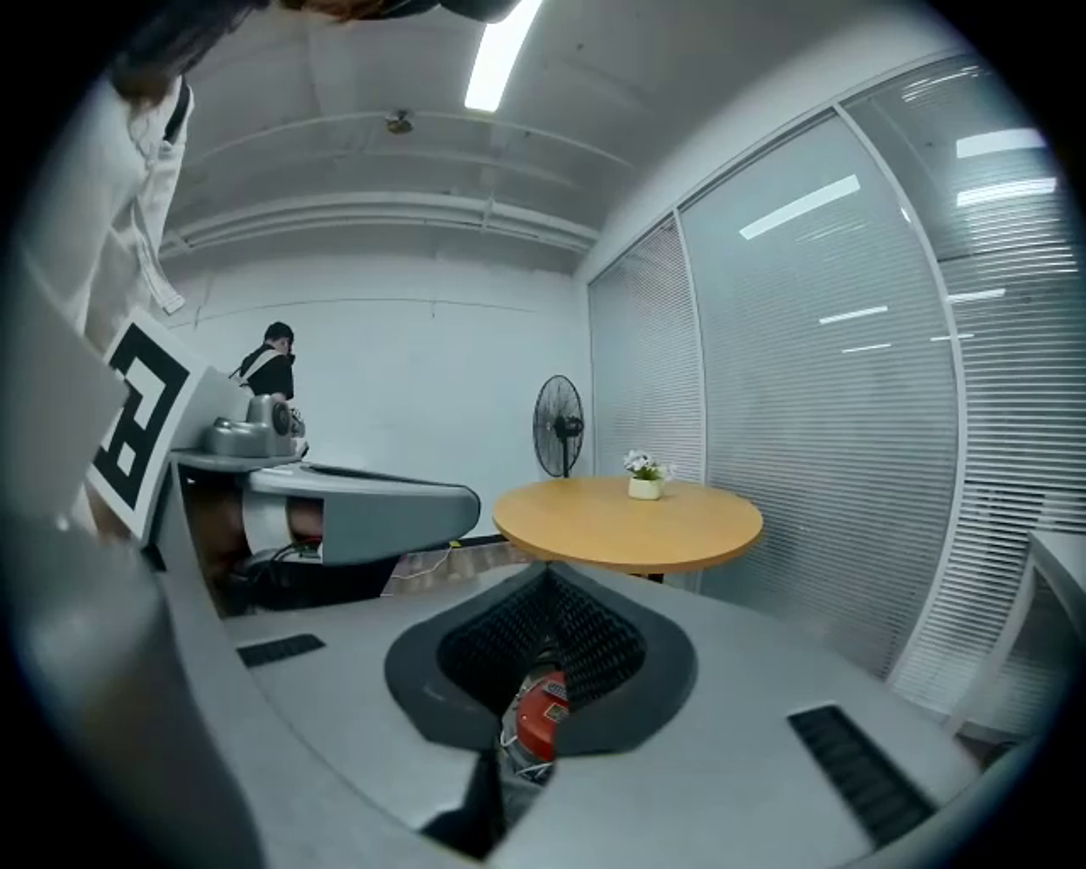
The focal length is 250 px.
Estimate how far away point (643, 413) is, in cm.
165.8
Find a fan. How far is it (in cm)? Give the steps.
Position in the image: (560, 418)
Opposite edges: (533, 426), (582, 426)
Span in the image = 582 - 533 = 49 px
True span: about 39.5 cm
Depth = focal length * true span / span in the image = 250 * 39.5 / 49 = 201.5 cm
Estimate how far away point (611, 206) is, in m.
1.763
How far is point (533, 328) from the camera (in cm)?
226.5
